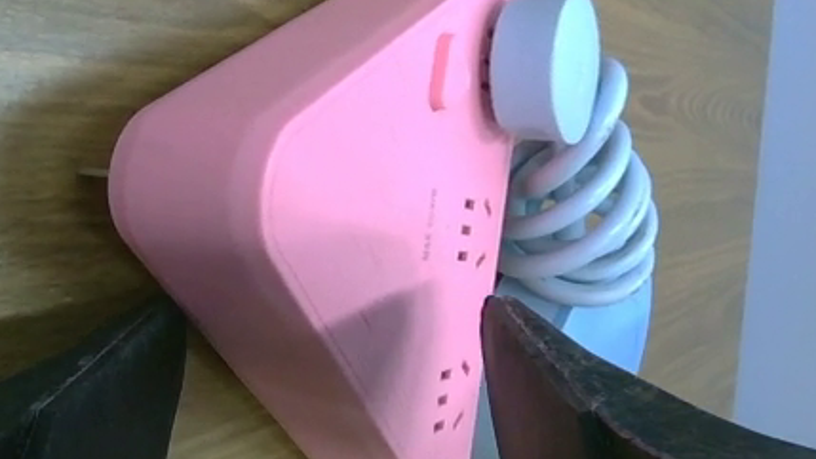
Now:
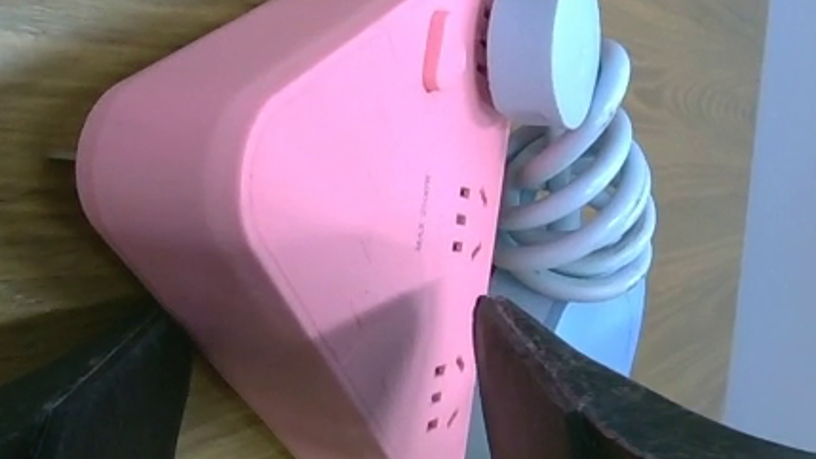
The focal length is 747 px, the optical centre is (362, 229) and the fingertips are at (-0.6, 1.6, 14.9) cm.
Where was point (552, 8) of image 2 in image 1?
[552, 30]
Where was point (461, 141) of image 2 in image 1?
[466, 156]
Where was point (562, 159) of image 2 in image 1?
[564, 171]
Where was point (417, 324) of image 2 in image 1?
[425, 331]
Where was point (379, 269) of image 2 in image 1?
[388, 278]
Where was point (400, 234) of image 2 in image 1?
[408, 244]
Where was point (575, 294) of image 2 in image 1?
[580, 299]
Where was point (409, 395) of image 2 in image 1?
[417, 397]
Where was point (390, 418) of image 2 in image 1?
[398, 419]
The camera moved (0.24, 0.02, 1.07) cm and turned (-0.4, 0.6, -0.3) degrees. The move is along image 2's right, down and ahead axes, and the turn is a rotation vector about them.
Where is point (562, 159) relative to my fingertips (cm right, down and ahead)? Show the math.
Same point in image 1: (564, 171)
Lens distortion: small
Without the rotation = (564, 171) rotated by (0.4, -0.6, 0.3) degrees = (556, 167)
Parallax in y = 167 - 159 = 8 px, too small to triangulate
Depth: about 18.6 cm
Right of the camera = (x - centre x) * depth / focal length = (562 - 362) * 18.6 / 747 = 5.0 cm
Down from the camera = (y - centre y) * depth / focal length = (159 - 229) * 18.6 / 747 = -1.7 cm
Offset = (right, down, depth) - fingertips = (5.0, -1.7, 18.6) - (-0.6, 1.6, 14.9) = (5.6, -3.3, 3.7) cm
Between the fingers? no
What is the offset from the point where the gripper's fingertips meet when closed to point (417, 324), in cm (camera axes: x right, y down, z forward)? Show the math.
Same point in image 1: (425, 331)
Lens distortion: small
Without the rotation = (425, 331) rotated by (0.4, -0.6, 0.3) degrees = (417, 326)
Parallax in y = 326 - 324 = 2 px, too small to triangulate
Depth: about 15.2 cm
Right of the camera = (x - centre x) * depth / focal length = (417 - 362) * 15.2 / 747 = 1.1 cm
Down from the camera = (y - centre y) * depth / focal length = (324 - 229) * 15.2 / 747 = 1.9 cm
Offset = (right, down, depth) - fingertips = (1.1, 1.9, 15.2) - (-0.6, 1.6, 14.9) = (1.7, 0.3, 0.3) cm
Between the fingers? yes
